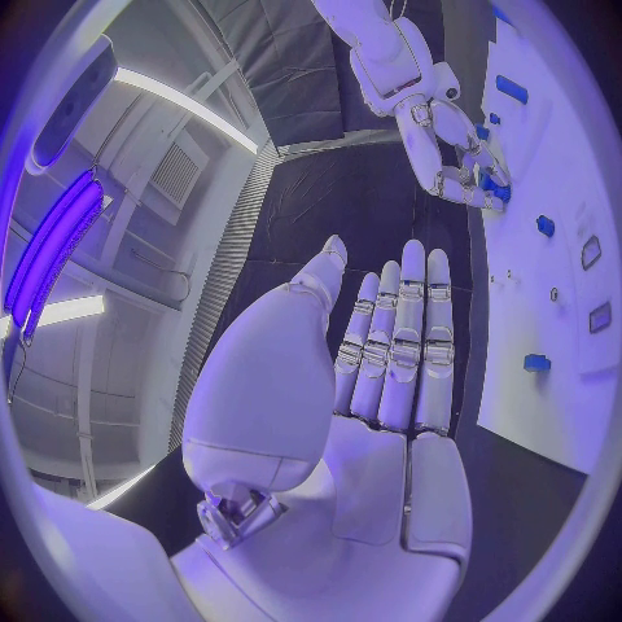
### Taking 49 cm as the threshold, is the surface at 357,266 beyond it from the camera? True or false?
true

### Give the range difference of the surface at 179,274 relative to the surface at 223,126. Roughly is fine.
It's 34 cm deeper.

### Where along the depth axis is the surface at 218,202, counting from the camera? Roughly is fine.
I'd say 162 cm.

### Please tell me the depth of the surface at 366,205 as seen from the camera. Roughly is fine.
Approximately 84 cm.

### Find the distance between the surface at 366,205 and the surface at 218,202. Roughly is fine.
Straight line: 160 cm.

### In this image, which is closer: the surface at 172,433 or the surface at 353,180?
Pretty sure it's the surface at 353,180.

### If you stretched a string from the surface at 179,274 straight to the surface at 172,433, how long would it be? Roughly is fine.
Roughly 129 cm in a straight line.

